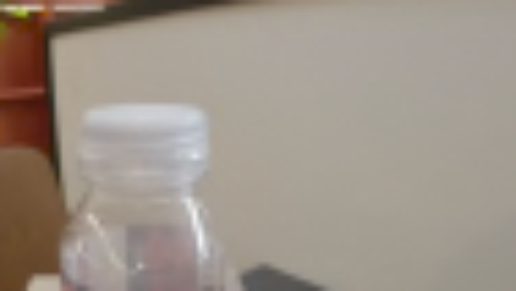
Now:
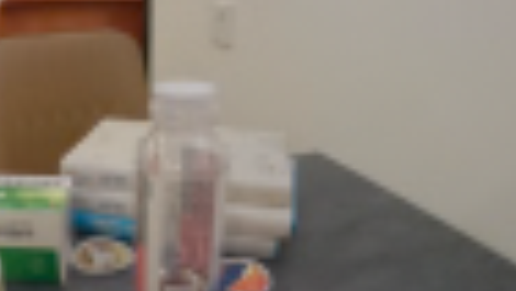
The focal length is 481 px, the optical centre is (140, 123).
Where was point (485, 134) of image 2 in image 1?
[456, 232]
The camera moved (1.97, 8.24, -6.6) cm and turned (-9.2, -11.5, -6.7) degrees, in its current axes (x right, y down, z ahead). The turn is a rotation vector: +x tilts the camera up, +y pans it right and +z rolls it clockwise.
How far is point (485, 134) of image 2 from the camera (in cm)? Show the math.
In image 1: (456, 232)
Lens distortion: too large to triangulate
Depth: about 42.2 cm
